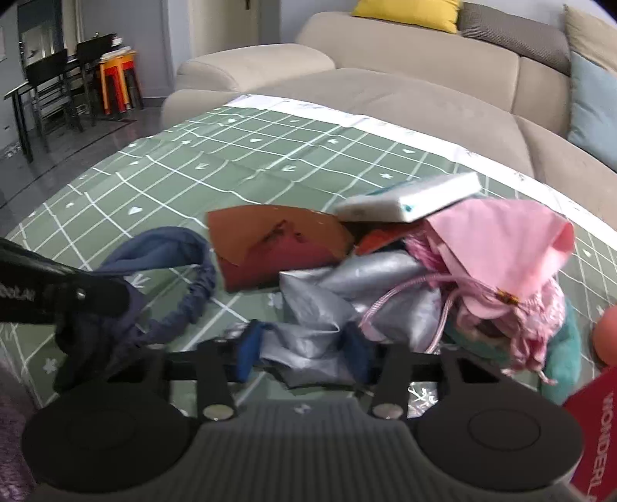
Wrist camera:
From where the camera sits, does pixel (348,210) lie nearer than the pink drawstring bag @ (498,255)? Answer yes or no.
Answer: No
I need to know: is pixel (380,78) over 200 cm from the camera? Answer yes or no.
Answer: No
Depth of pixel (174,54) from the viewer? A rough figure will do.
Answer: That's 164 cm.
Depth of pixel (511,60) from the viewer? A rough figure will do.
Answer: I'd say 66 cm.
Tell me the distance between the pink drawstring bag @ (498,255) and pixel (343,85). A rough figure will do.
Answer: Somewhere around 68 cm.
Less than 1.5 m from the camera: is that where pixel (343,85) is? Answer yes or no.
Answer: Yes
